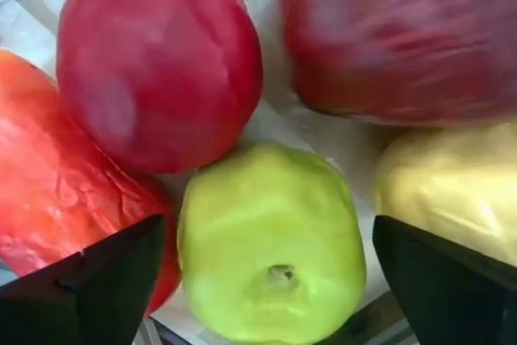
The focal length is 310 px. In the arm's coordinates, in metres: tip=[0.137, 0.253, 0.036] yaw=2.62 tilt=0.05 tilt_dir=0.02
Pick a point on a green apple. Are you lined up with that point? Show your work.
Green apple: pixel (272, 258)
Where the gripper would land: (272, 226)
Offset right in the image ≈ 0.000 m
Offset up in the image ≈ -0.001 m
Image right, in the arm's axes = (cos(yaw), sin(yaw)) = (cos(2.62), sin(2.62)) = (-0.867, 0.498)
Image up, in the arm's axes = (-sin(yaw), cos(yaw)) = (-0.498, -0.867)
Move = offset right · image right + offset up · image up = 0.000 · (-0.867, 0.498) + (-0.001) · (-0.498, -0.867) = (0.000, 0.001) m
Goal = tip + move = (0.137, 0.253) + (0.000, 0.001) = (0.137, 0.254) m
Distance to move = √(0.000² + 0.001²) = 0.001 m
Lined up (within 0.02 m)? 0.001 < 0.02, so yes
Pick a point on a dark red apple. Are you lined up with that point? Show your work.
Dark red apple: pixel (159, 70)
Where the gripper would land: (272, 226)
Offset right in the image ≈ -0.031 m
Offset up in the image ≈ 0.052 m
Image right, in the arm's axes = (cos(yaw), sin(yaw)) = (cos(2.62), sin(2.62)) = (-0.867, 0.498)
Image up, in the arm's axes = (-sin(yaw), cos(yaw)) = (-0.498, -0.867)
Move = offset right · image right + offset up · image up = -0.031 · (-0.867, 0.498) + 0.052 · (-0.498, -0.867) = (0.001, -0.061) m
Goal = tip + move = (0.137, 0.253) + (0.001, -0.061) = (0.138, 0.192) m
Distance to move = √(0.001² + (-0.061)²) = 0.061 m
Lined up (within 0.02 m)? 0.061 ≥ 0.02, so no
